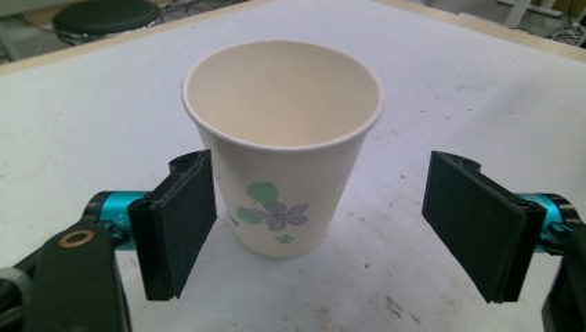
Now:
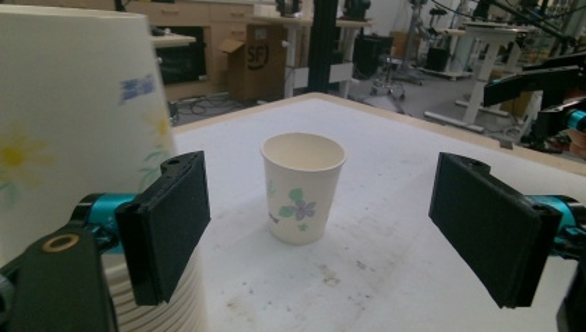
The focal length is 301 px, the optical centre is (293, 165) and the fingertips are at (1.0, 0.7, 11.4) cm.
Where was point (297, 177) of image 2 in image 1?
[265, 161]
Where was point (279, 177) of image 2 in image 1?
[225, 161]
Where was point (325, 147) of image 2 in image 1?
[337, 73]
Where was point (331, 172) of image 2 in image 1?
[342, 147]
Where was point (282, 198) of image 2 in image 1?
[238, 194]
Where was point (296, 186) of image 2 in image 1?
[262, 178]
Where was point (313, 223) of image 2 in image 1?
[304, 232]
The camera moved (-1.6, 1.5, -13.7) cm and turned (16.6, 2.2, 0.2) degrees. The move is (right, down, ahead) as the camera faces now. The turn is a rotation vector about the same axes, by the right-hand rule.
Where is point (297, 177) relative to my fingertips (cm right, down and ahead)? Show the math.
Match in image 1: (265, 161)
Lens distortion: small
Without the rotation = (265, 161) rotated by (-16.6, -2.2, -0.2) degrees = (252, 251)
Parallax in y = 251 - 177 = 74 px
Pixels from centre = 251 - 165 = 86 px
Depth = (focal length · move down - pixels from centre · move ahead) / parallax = (301 · 1.5 - 86 · (-13.7)) / 74 = (451.5 - (-1178.2)) / 74 = 1629.7 / 74 = 22.0 cm
Right of the camera = (x - centre x) · depth / focal length = (297 - 293) · 22.0 / 301 = 0.3 cm
Down from the camera = (y - centre y) · depth / focal length = (177 - 165) · 22.0 / 301 = 0.9 cm
From the fingertips = (right, down, depth) - fingertips = (0.3, 0.9, 22.0) - (1.0, 0.7, 11.4) = (-0.7, 0.2, 10.6) cm
Between the fingers? no
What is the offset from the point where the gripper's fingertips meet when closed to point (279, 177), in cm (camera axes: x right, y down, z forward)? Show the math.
Match in image 1: (225, 161)
Lens distortion: small
Without the rotation = (225, 161) rotated by (-16.6, -2.2, -0.2) degrees = (210, 251)
Parallax in y = 251 - 177 = 74 px
Pixels from centre = 251 - 165 = 86 px
Depth = (focal length · move down - pixels from centre · move ahead) / parallax = (301 · 1.5 - 86 · (-13.7)) / 74 = (451.5 - (-1178.2)) / 74 = 1629.7 / 74 = 22.0 cm
Right of the camera = (x - centre x) · depth / focal length = (279 - 293) · 22.0 / 301 = -1.0 cm
Down from the camera = (y - centre y) · depth / focal length = (177 - 165) · 22.0 / 301 = 0.9 cm
From the fingertips = (right, down, depth) - fingertips = (-1.0, 0.9, 22.0) - (1.0, 0.7, 11.4) = (-2.0, 0.2, 10.6) cm
Between the fingers? no
